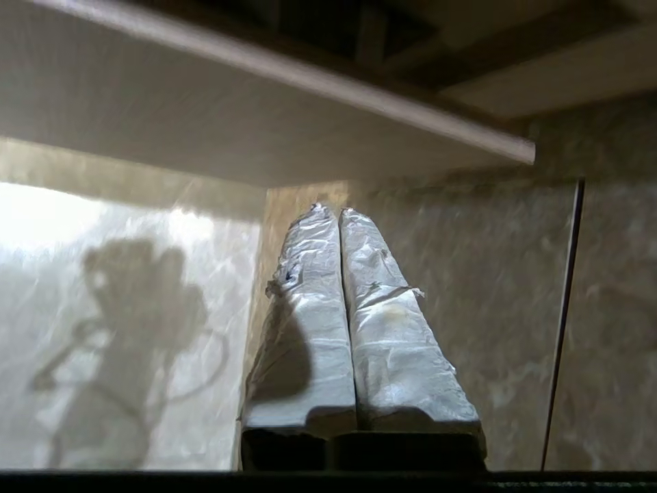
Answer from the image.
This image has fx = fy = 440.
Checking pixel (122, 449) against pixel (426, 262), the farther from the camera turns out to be pixel (122, 449).
